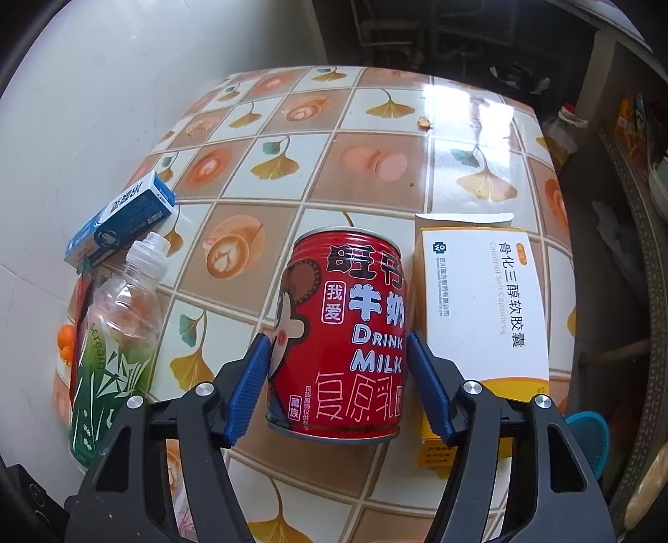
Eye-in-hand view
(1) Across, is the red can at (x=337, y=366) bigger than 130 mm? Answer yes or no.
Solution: no
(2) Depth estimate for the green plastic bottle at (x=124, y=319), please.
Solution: 5 in
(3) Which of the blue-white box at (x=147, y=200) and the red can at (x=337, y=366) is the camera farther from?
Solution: the blue-white box
